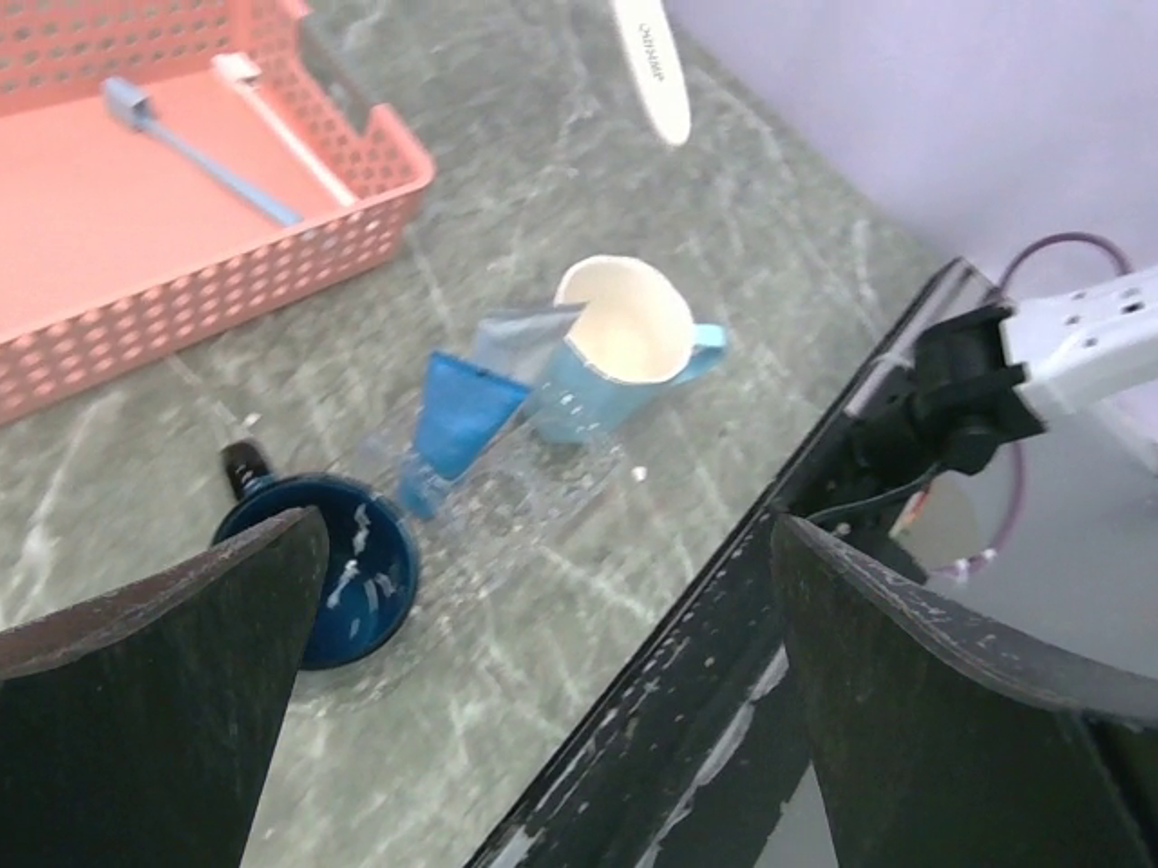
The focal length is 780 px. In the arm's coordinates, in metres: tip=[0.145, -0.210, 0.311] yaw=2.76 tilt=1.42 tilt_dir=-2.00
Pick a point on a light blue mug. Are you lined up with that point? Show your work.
Light blue mug: at (634, 351)
Spot straight below the gripper: (350, 749)
Error right in the image ~ 0.127 m
Error up in the image ~ 0.231 m
Image right, in the arm's axes = (cos(yaw), sin(yaw)) = (cos(2.76), sin(2.76)) = (-0.928, 0.372)
Image up, in the arm's axes = (-sin(yaw), cos(yaw)) = (-0.372, -0.928)
Move = error right * image right + error up * image up = 0.127 * (-0.928, 0.372) + 0.231 * (-0.372, -0.928) = (-0.204, -0.167) m
Target = tip + move = (0.145, -0.210) + (-0.204, -0.167) = (-0.059, -0.377) m
Distance to move = sqrt((-0.204)**2 + (-0.167)**2) = 0.264 m
Lined up (within 0.02 m)? 0.264 >= 0.02, so no
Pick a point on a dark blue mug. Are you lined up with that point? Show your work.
Dark blue mug: at (373, 552)
Spot straight below the gripper: (350, 749)
Error right in the image ~ -0.008 m (as if seen from straight overhead; perspective puts the point's pixel right of the landing spot)
Error up in the image ~ 0.083 m
Image right, in the arm's axes = (cos(yaw), sin(yaw)) = (cos(2.76), sin(2.76)) = (-0.928, 0.372)
Image up, in the arm's axes = (-sin(yaw), cos(yaw)) = (-0.372, -0.928)
Move = error right * image right + error up * image up = -0.008 * (-0.928, 0.372) + 0.083 * (-0.372, -0.928) = (-0.023, -0.080) m
Target = tip + move = (0.145, -0.210) + (-0.023, -0.080) = (0.122, -0.290) m
Distance to move = sqrt((-0.023)**2 + (-0.080)**2) = 0.083 m
Lined up (within 0.02 m)? 0.083 >= 0.02, so no
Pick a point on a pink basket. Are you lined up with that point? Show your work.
Pink basket: at (33, 252)
Spot straight below the gripper: (350, 749)
Error right in the image ~ -0.220 m
Error up in the image ~ 0.252 m
Image right, in the arm's axes = (cos(yaw), sin(yaw)) = (cos(2.76), sin(2.76)) = (-0.928, 0.372)
Image up, in the arm's axes = (-sin(yaw), cos(yaw)) = (-0.372, -0.928)
Move = error right * image right + error up * image up = -0.220 * (-0.928, 0.372) + 0.252 * (-0.372, -0.928) = (0.110, -0.316) m
Target = tip + move = (0.145, -0.210) + (0.110, -0.316) = (0.255, -0.526) m
Distance to move = sqrt(0.110**2 + (-0.316)**2) = 0.335 m
Lined up (within 0.02 m)? 0.335 >= 0.02, so no
